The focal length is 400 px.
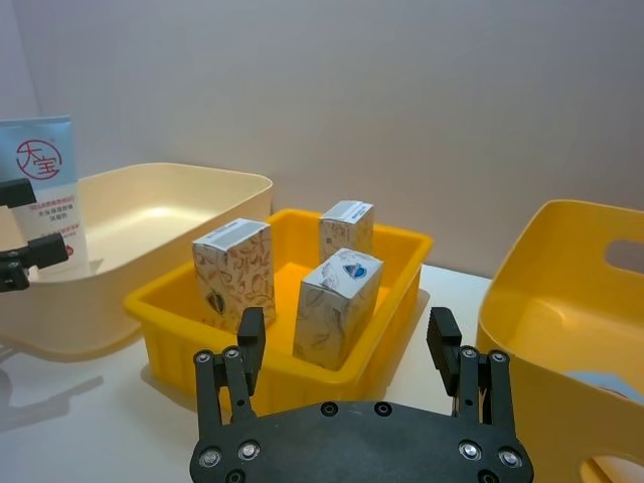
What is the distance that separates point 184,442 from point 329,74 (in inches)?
16.24

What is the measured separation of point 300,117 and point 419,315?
0.293 metres

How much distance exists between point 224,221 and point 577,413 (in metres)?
0.361

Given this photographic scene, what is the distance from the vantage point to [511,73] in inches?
15.69

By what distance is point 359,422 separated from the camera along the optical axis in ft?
0.382

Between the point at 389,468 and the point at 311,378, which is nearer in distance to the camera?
the point at 389,468

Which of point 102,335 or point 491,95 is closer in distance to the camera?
point 102,335

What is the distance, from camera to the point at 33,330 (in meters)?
0.312

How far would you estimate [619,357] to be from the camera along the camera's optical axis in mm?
353

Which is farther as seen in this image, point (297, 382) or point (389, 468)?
point (297, 382)

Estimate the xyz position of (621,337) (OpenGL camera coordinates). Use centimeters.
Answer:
(28.6, -9.3, -37.6)

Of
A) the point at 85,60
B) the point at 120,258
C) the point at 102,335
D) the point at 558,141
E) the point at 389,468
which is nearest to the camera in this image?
the point at 389,468

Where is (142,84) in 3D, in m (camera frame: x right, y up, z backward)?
(-0.283, 0.245, -0.612)

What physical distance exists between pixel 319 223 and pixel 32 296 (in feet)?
0.759

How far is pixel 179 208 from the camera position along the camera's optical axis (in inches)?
24.54

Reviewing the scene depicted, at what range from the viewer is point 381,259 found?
42.8cm

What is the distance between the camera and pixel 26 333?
317 millimetres

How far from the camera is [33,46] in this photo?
68.9cm

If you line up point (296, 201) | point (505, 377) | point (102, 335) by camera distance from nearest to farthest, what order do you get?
point (505, 377) → point (102, 335) → point (296, 201)

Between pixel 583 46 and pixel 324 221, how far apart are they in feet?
0.961

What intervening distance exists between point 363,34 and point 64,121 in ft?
1.076

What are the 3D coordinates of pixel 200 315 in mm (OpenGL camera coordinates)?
(-109, -66, -350)

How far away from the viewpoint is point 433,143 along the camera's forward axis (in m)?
0.458
